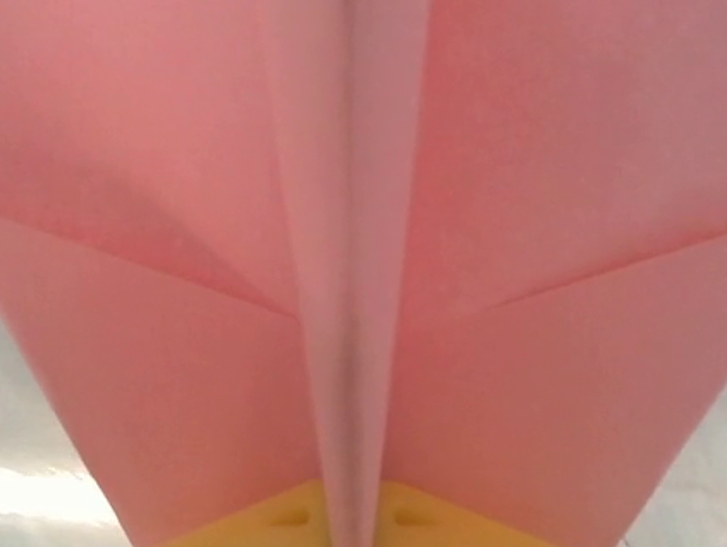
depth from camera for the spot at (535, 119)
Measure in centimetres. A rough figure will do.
10 cm
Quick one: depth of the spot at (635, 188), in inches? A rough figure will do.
4 in
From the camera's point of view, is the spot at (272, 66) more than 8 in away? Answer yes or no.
No
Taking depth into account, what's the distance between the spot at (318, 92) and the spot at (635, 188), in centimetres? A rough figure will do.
5 cm
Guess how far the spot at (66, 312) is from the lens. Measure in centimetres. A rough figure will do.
10 cm
